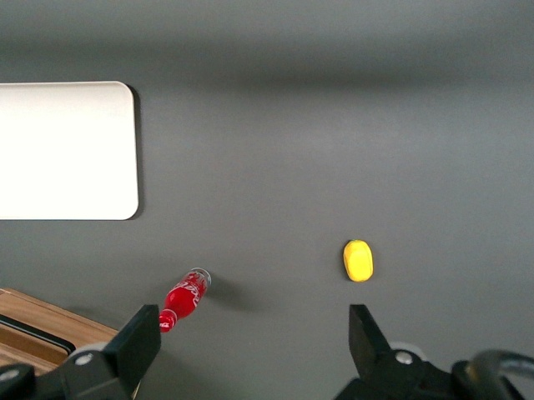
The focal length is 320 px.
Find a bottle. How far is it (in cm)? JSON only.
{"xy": [182, 299], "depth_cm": 52.3}
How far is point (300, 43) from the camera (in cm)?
59.6
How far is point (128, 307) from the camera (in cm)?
66.2
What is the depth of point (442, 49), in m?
0.589
